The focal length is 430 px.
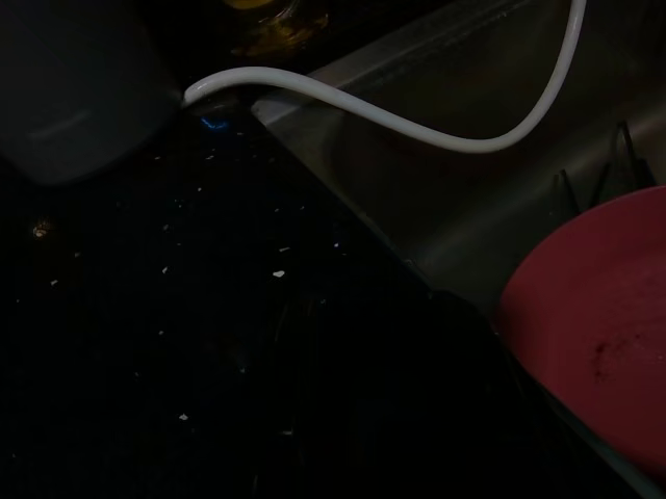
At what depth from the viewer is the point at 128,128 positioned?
0.23m

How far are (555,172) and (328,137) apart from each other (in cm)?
28.8

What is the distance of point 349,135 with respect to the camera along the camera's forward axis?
294 mm

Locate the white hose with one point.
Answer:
(415, 128)

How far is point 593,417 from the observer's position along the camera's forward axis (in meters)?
0.25

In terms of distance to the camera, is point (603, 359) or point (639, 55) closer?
point (603, 359)

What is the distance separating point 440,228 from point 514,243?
7.6 centimetres

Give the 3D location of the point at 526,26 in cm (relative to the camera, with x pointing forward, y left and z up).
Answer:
(34.2, -15.4, 18.0)

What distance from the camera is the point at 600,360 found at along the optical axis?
0.819 feet

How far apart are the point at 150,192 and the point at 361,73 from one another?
17.0 cm

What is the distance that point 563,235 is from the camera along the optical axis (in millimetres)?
248

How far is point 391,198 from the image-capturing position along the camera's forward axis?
35.9 centimetres

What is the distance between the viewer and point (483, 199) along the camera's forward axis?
415mm

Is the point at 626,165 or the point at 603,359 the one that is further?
the point at 626,165

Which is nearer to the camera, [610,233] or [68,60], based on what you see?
[68,60]

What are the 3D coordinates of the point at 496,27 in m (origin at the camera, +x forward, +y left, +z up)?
(0.331, -0.125, 0.173)

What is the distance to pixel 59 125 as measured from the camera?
213 mm

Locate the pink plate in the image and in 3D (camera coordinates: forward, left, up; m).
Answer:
[597, 334], at (0.250, -0.155, -0.052)

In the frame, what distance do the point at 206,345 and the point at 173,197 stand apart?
0.310 feet
